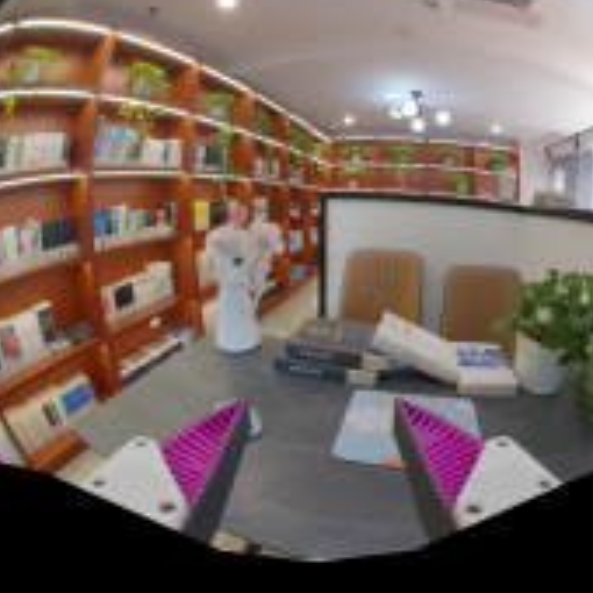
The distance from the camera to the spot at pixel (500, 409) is 0.48 m.
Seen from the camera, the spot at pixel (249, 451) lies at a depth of 0.45 m.
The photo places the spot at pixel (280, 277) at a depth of 3.61 m.
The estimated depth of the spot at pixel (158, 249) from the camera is 2.04 m.
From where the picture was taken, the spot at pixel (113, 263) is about 1.68 m away.
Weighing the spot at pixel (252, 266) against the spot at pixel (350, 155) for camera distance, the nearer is the spot at pixel (252, 266).
